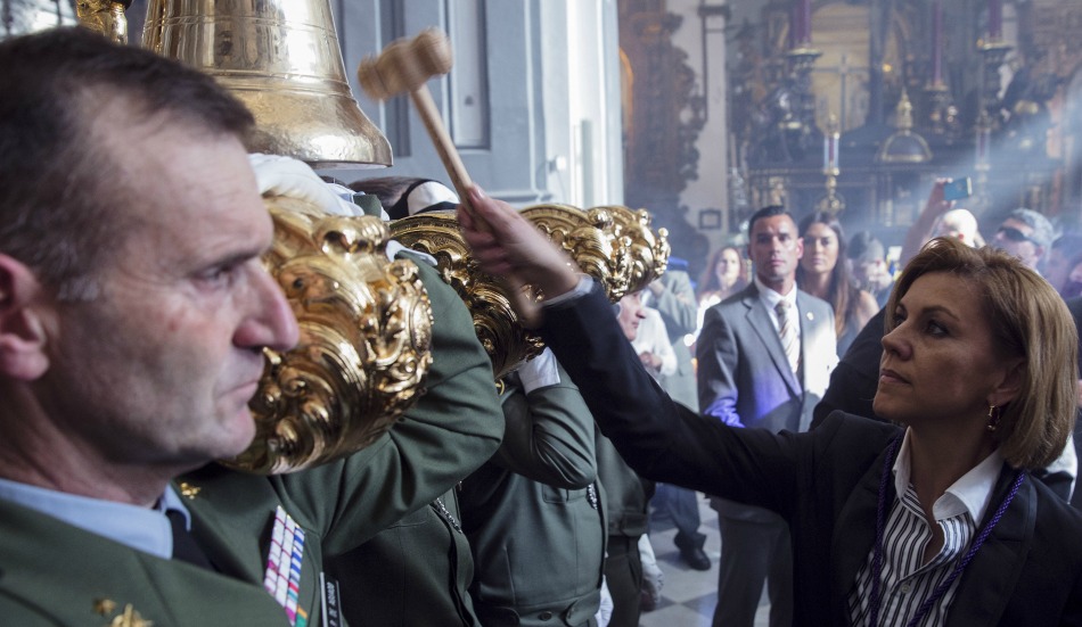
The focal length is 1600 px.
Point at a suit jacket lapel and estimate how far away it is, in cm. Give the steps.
Position in the image: (855, 533)
Endpoints: (835, 615), (885, 448)
Span in the image = √((885 - 835)² + (615 - 448)²) = 174 px
Physical span ≈ 24.5 cm
Depth = focal length · physical span / span in the image = 1600 · 24.5 / 174 = 225.3 cm
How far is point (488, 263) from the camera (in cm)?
185.4
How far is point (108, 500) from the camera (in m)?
1.401
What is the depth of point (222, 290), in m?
1.379
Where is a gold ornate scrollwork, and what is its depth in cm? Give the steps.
Position in the image: (571, 230)
Endpoints: (445, 280), (666, 246)
Span in the image = √((666 - 445)² + (280 - 246)²) = 224 px
Physical span ≈ 28.2 cm
Depth = focal length · physical span / span in the image = 1600 · 28.2 / 224 = 201.4 cm
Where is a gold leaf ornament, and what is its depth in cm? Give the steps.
Position in the image: (337, 340)
Endpoints: (319, 463), (358, 217)
Span in the image = √((358 - 319)² + (463 - 217)²) = 249 px
Physical span ≈ 23.4 cm
Depth = focal length · physical span / span in the image = 1600 · 23.4 / 249 = 150.4 cm
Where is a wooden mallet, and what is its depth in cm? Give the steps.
Position in the image: (414, 81)
Endpoints: (395, 40), (482, 227)
Span in the image = √((482 - 395)² + (227 - 40)²) = 206 px
Physical span ≈ 23.3 cm
Depth = focal length · physical span / span in the image = 1600 · 23.3 / 206 = 181.0 cm
